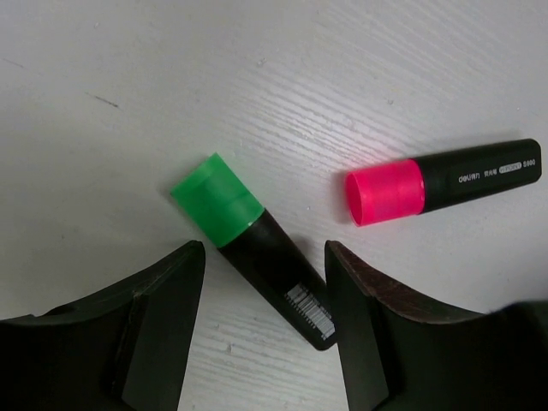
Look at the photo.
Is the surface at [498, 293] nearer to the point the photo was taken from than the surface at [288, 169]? Nope
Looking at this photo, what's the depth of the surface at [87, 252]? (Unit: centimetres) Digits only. 14.5
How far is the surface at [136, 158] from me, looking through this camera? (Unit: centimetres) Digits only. 14.5
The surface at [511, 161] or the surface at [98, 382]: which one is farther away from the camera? surface at [511, 161]
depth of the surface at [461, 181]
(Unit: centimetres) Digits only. 15.8
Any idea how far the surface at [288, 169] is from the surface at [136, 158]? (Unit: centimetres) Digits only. 6.8
